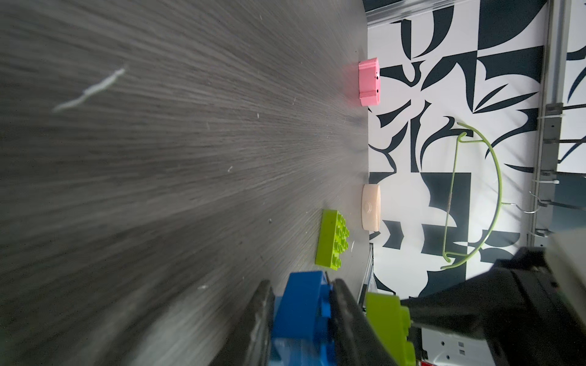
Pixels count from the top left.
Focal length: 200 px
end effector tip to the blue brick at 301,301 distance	0.3 inches.
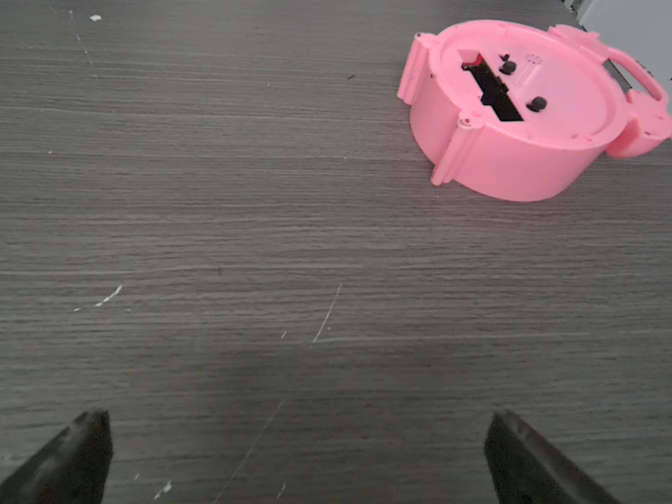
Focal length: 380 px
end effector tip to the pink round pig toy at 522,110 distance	6.5 inches.
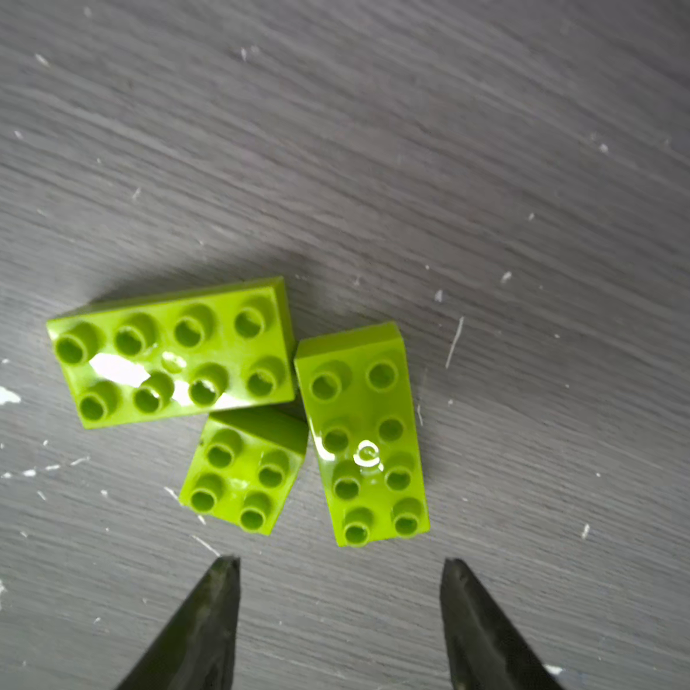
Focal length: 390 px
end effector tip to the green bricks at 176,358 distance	3.0 inches.
